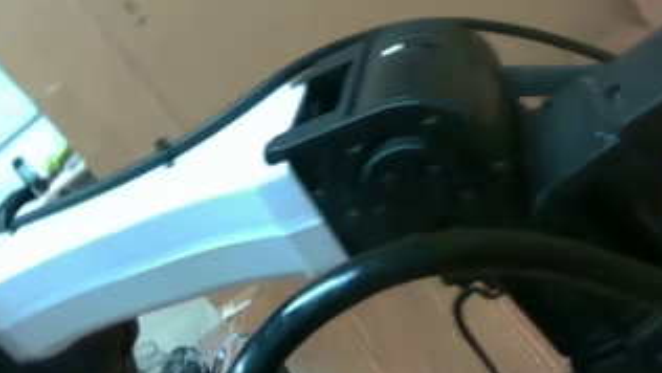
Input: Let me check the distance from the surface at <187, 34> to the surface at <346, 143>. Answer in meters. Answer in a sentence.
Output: As the crow flies, the surface at <187, 34> to the surface at <346, 143> is 0.711 meters.
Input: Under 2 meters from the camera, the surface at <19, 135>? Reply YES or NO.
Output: NO
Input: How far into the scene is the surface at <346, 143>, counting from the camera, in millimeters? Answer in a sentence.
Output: Looking through the camera, the surface at <346, 143> is about 211 millimeters away.
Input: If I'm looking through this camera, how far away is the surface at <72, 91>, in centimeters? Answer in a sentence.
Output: Seen from the camera, the surface at <72, 91> lies at a depth of 83.0 centimeters.
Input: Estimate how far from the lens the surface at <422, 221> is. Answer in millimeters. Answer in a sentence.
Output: From the viewpoint of this photo, the surface at <422, 221> is 215 millimeters away.
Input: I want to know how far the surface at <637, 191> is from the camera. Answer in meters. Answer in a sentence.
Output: The camera is separated from the surface at <637, 191> by 0.215 meters.
